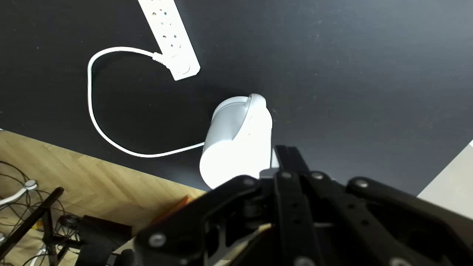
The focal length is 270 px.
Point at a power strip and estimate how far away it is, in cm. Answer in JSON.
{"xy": [173, 48], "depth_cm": 52.3}
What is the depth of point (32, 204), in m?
1.832
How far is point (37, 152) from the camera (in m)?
1.648
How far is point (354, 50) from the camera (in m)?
0.516
